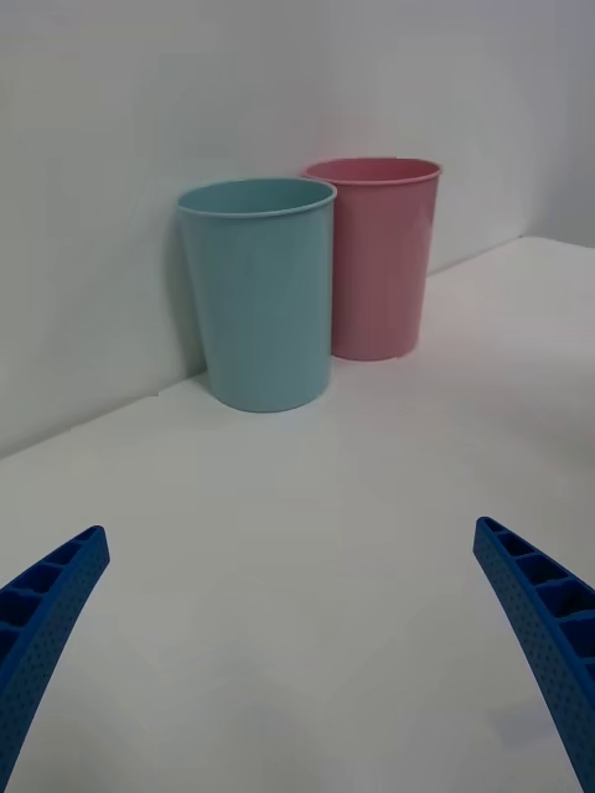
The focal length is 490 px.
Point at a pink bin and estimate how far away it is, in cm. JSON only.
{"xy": [383, 221], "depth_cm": 53.9}
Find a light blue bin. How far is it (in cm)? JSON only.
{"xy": [259, 270], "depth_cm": 46.4}
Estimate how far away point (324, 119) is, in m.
0.594
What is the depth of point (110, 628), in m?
0.355
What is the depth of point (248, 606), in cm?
36.3
